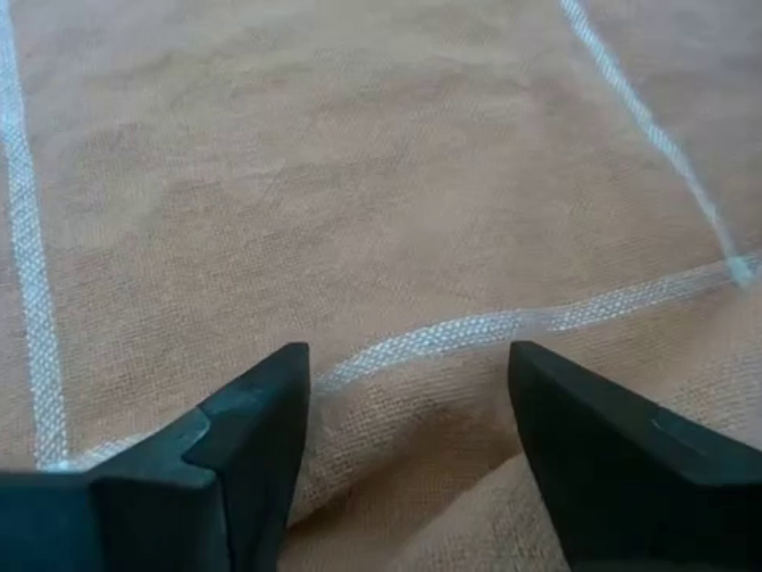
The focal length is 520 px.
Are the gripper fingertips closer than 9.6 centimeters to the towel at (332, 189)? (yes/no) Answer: yes
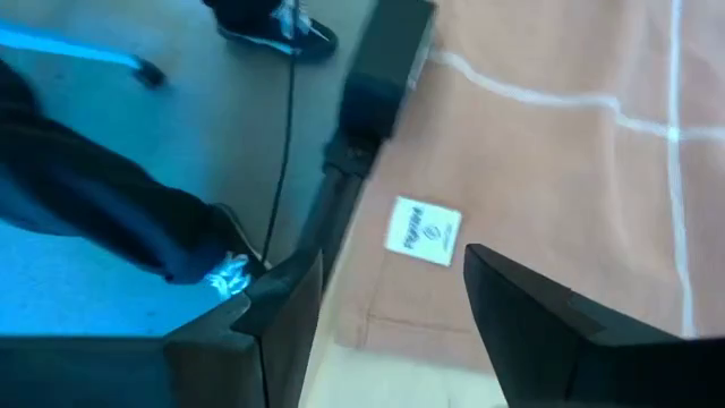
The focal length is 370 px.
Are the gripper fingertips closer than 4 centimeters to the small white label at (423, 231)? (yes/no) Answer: no
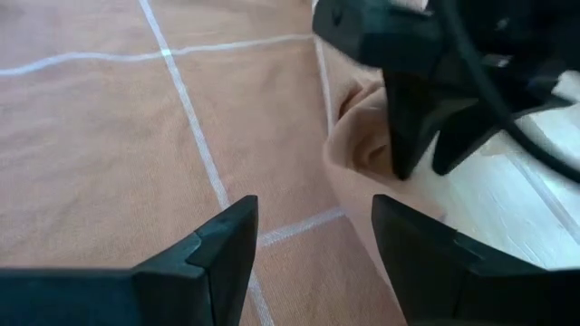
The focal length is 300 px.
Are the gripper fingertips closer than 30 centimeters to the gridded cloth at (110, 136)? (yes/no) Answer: yes
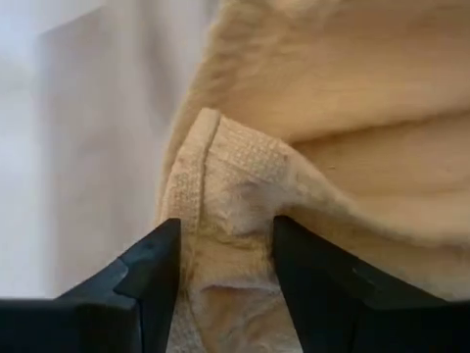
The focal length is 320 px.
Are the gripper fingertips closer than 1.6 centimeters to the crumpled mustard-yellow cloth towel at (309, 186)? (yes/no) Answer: no
